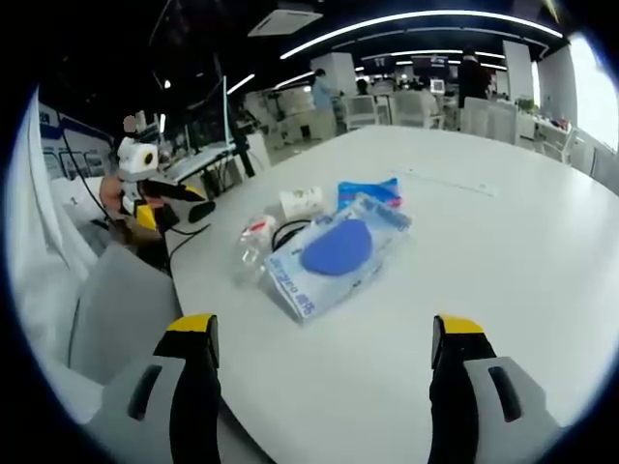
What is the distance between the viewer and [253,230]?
1.043 feet

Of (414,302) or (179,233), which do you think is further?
(179,233)

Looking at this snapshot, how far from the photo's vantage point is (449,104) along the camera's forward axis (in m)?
2.131

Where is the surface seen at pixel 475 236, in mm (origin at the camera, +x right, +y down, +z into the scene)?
(252, 18, 265)

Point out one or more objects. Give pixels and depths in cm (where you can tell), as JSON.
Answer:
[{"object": "bottle", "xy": [251, 249], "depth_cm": 29.8}, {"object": "white sleeve", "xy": [39, 280]}, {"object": "bag", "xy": [338, 249], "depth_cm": 28.4}, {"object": "blue packet", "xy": [369, 188]}]

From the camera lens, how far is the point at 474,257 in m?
0.235

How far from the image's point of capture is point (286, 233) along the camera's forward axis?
1.217 ft

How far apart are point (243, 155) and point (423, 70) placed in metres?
3.197

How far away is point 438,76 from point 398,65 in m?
0.706

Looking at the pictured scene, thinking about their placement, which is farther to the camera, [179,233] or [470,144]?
[470,144]

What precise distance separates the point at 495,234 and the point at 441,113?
270.6cm

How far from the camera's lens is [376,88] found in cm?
282.1

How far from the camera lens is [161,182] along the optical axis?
0.307 metres

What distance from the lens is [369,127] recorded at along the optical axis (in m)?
1.068

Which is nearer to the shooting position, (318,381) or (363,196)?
(318,381)

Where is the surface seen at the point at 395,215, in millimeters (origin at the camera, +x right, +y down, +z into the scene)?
(116, -16, 305)

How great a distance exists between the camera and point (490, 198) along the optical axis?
0.328 meters

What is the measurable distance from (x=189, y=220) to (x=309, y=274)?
18.51 inches
